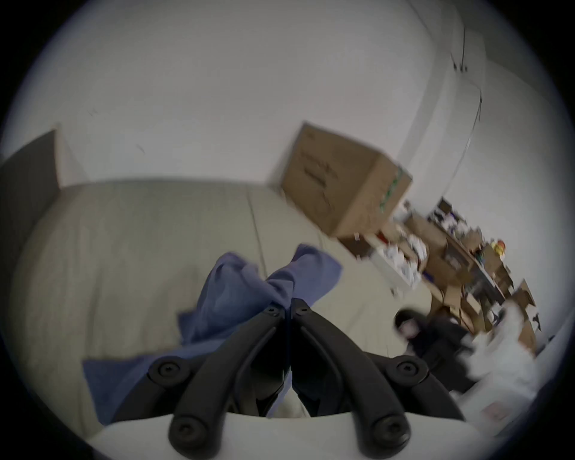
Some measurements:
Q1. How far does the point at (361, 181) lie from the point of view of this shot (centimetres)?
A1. 67.0 centimeters.

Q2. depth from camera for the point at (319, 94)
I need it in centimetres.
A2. 85.4 centimeters.

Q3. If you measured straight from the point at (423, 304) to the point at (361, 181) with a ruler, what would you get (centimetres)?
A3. 71.2 centimeters.

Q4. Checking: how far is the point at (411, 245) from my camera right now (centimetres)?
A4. 112.7 centimeters.

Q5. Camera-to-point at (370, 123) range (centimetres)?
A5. 115.1 centimeters.

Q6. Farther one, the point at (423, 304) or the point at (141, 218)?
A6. The point at (423, 304).

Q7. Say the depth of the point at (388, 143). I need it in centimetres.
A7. 139.6 centimeters.

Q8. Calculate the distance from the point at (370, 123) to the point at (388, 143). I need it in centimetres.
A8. 40.8 centimeters.

